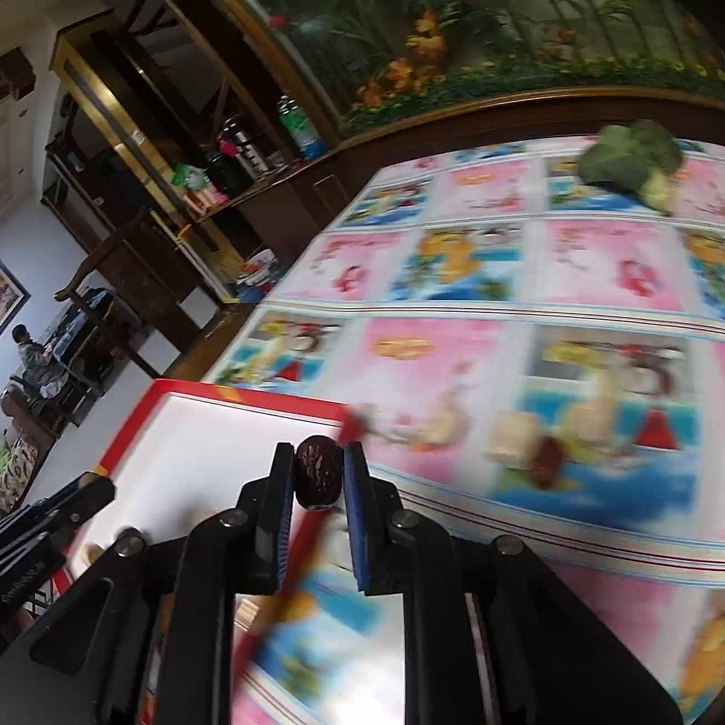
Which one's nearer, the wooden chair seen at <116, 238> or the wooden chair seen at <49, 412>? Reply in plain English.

Of the wooden chair seen at <116, 238> and the wooden chair seen at <49, 412>, the one in front from the camera's view is the wooden chair seen at <116, 238>.

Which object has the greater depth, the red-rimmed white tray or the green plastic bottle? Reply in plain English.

Of the red-rimmed white tray and the green plastic bottle, the camera is farther from the green plastic bottle.

